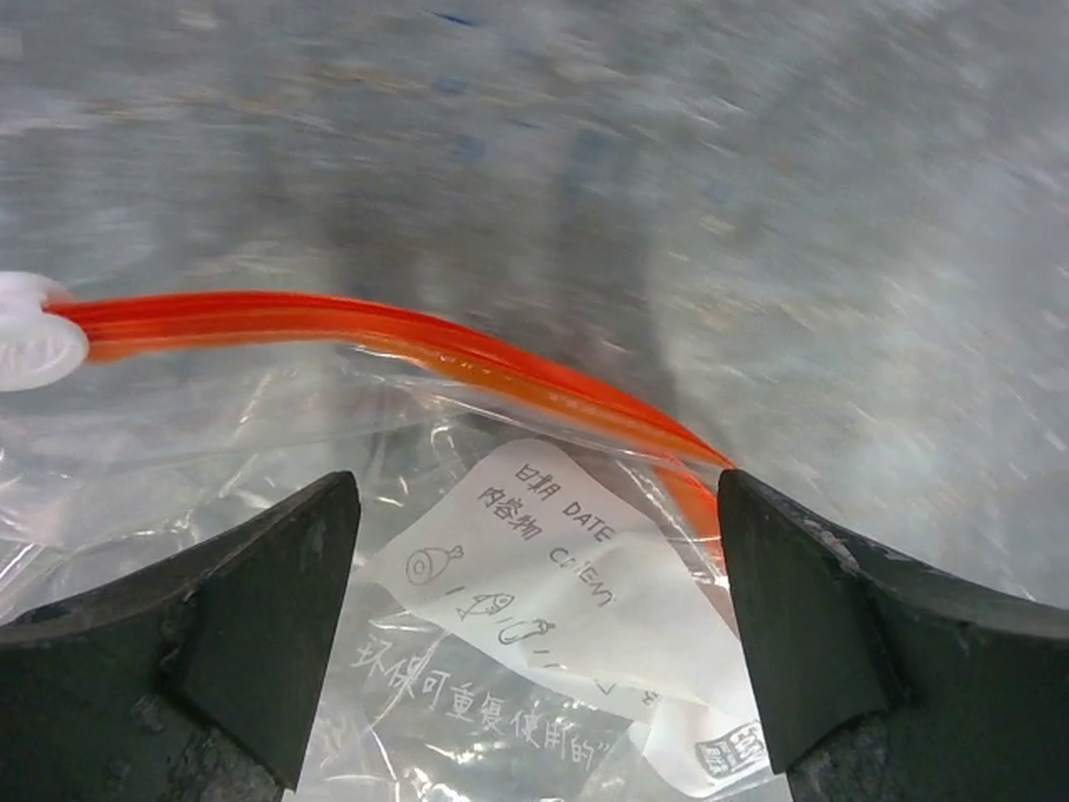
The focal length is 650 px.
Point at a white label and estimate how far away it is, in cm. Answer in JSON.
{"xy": [528, 563], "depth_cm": 16.2}
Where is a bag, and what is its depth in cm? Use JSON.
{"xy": [537, 644], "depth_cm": 16.5}
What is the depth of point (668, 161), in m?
0.15
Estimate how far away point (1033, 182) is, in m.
0.15
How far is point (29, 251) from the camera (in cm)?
14.4
